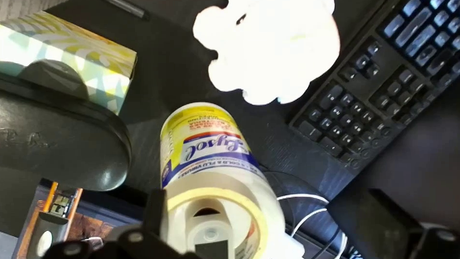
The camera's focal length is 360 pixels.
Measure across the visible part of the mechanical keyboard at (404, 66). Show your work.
Real span ≈ 13.2 cm
Edges: (364, 26), (435, 97)
Span in the image = √((435 − 364)² + (97 − 26)²) = 100 px
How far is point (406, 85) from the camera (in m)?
0.448
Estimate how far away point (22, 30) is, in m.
0.293
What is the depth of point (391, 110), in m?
0.458
